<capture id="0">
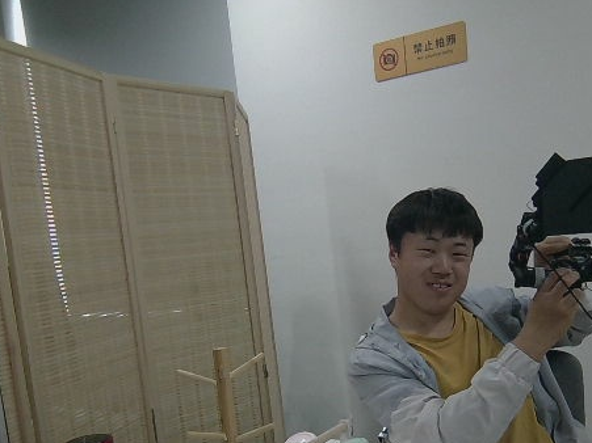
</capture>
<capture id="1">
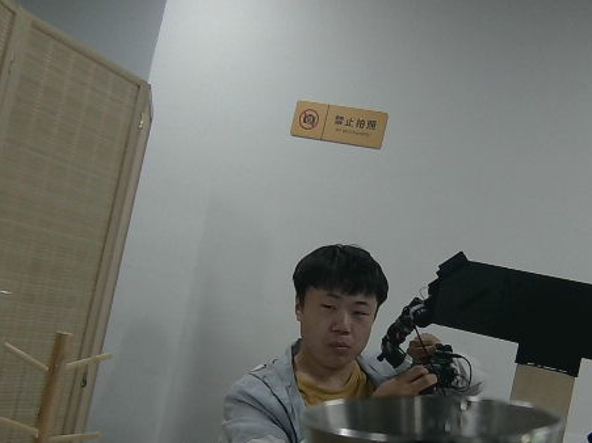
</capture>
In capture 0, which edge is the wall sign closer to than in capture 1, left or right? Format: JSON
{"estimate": "right"}

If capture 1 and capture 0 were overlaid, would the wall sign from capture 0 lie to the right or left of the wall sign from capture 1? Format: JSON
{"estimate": "right"}

